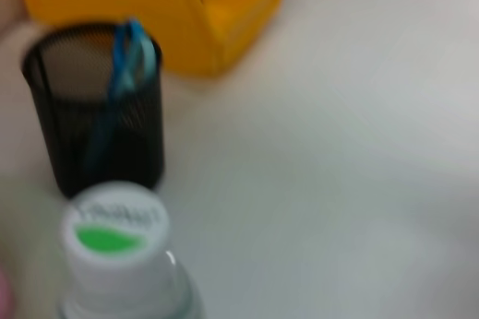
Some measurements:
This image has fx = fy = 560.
Q: Roughly how long would you say the green label at 104,240 is? Answer in m.
A: It measures roughly 0.020 m.
Q: please estimate depth for the pen holder at 67,66
Answer in m.
A: Close to 0.373 m.
